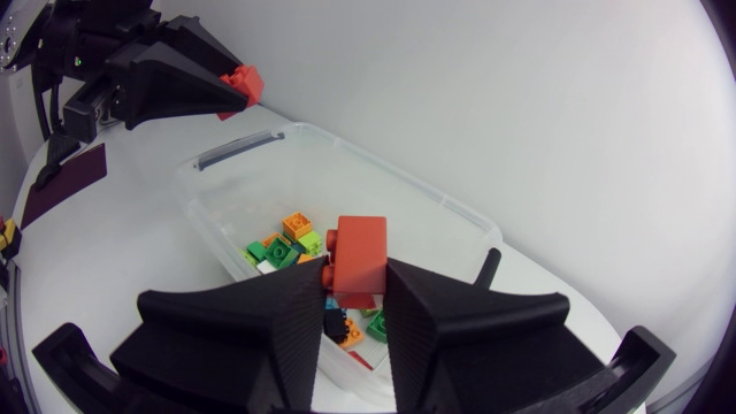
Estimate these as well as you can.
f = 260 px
Prompt: Estimate the distance from the camera to the surface at (390, 129). No need to be exact.
Response: 0.57 m

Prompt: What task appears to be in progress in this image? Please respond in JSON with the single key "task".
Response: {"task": "Two robotic grippers are handling red toy bricks at a clear plastic bin of assorted bricks"}

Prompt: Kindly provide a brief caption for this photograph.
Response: Robotic grippers holding red toy bricks

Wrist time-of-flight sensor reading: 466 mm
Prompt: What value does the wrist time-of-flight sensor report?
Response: 466 mm

Prompt: Report the depth difference of the surface at (537, 245) with respect to the surface at (220, 334). No need to be exact.
Response: 0.40 m

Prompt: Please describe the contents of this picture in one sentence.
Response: A black gripper in the foreground holds a red toy brick above a translucent plastic bin containing colourful bricks, while a second black gripper at the upper left holds another red brick.

